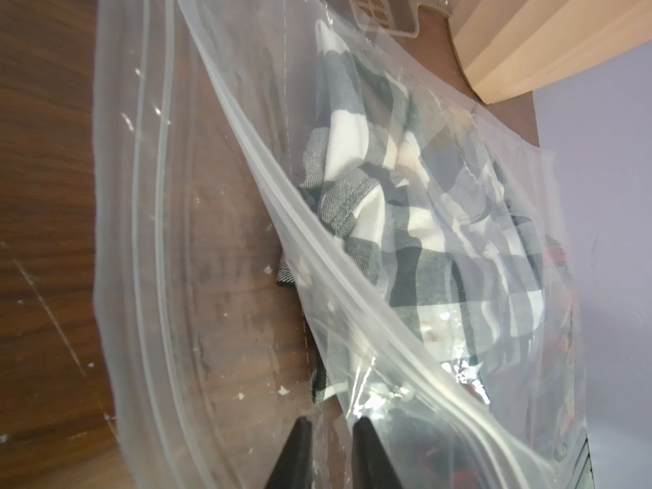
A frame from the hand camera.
**Question:** Of the two, the vacuum bag at pixel (212, 211) and pixel (610, 427), which is closest to the camera?
**Answer:** vacuum bag at pixel (212, 211)

**Question:** Compare the depth of the pot at pixel (554, 40) and pixel (603, 132). Which is farther?
**Answer:** pixel (603, 132)

**Question:** Who's closer to the camera, pixel (308, 347) or pixel (540, 61)?
**Answer:** pixel (308, 347)

**Question:** Straight-line distance, the pot at pixel (554, 40) to the vacuum bag at pixel (212, 211) in inches? Number only.
**Answer:** 14.1

